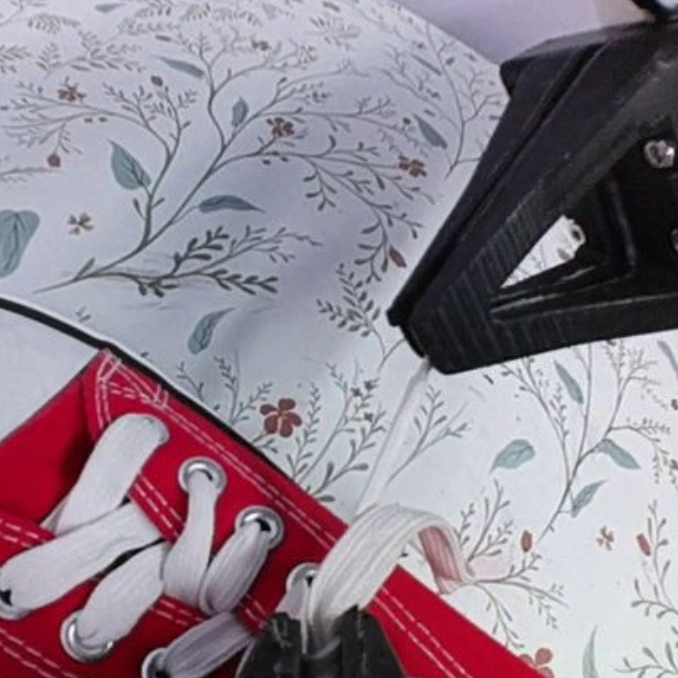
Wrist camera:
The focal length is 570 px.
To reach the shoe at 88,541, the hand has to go left.
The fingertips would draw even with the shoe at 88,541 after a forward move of 1.0 centimetres.
